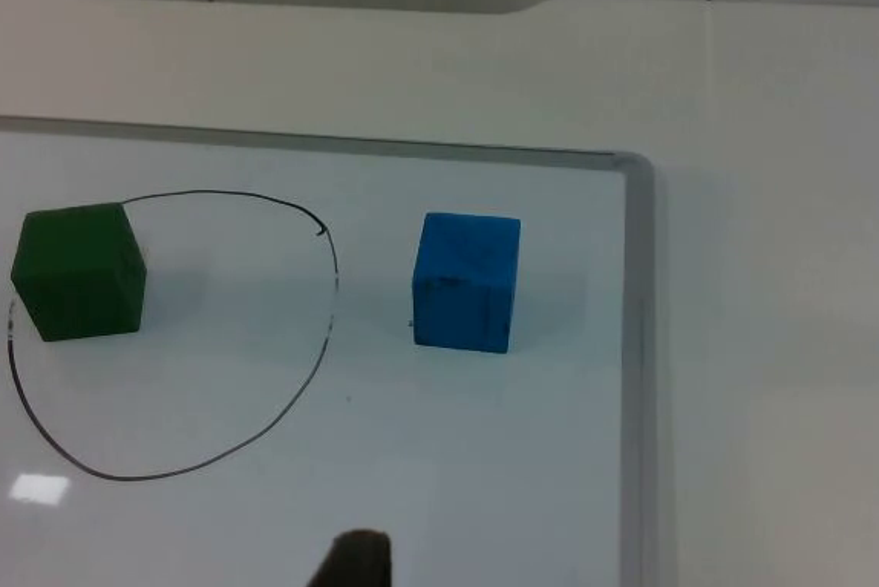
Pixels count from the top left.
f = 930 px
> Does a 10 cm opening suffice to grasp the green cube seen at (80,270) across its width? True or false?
True.
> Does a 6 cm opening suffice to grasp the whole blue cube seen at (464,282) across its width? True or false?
True.
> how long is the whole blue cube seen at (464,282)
68 mm or so.
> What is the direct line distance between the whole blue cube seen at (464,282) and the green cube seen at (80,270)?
Straight line: 187 mm.
